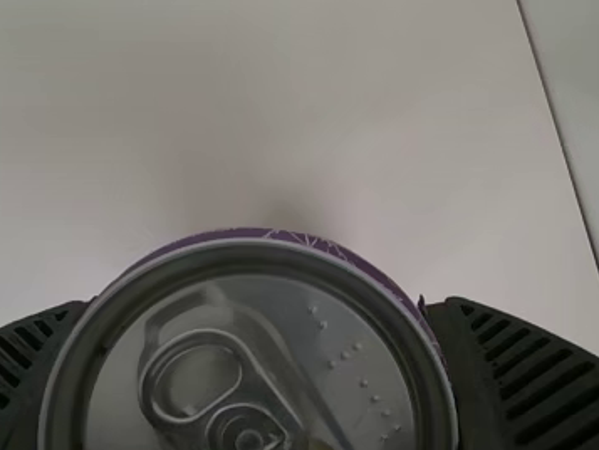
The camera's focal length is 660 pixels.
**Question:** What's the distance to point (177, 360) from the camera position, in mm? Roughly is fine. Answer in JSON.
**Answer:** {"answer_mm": 83}

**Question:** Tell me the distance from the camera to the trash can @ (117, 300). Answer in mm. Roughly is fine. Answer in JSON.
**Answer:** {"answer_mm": null}

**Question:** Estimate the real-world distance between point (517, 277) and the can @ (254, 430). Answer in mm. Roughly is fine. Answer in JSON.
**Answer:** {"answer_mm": 159}

